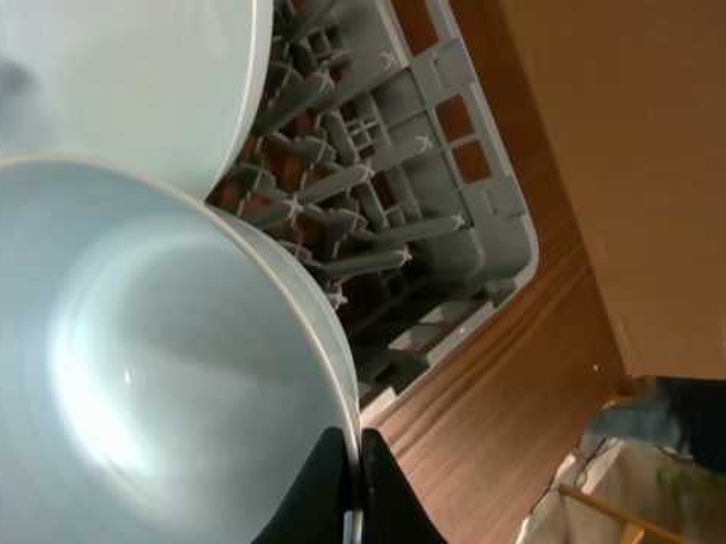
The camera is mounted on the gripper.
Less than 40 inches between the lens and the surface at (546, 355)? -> Yes.
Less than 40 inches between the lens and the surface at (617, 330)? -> Yes.
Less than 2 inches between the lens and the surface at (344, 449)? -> No.
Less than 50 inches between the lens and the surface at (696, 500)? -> No.
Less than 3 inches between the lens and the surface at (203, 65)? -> No.
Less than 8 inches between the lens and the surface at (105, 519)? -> Yes.
